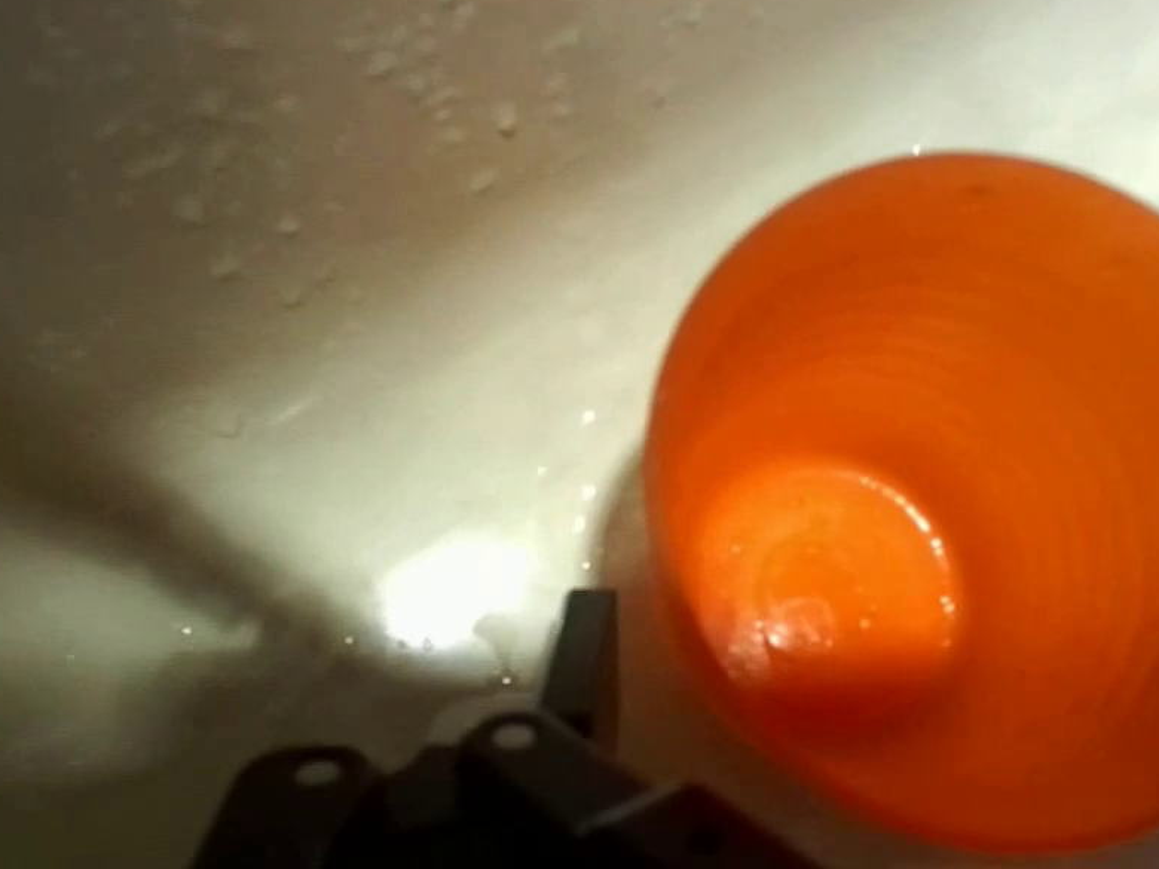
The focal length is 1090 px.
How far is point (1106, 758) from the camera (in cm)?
13.5
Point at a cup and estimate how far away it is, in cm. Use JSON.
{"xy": [1021, 422], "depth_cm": 16.3}
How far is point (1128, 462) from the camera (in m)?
0.147
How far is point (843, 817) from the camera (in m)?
0.184
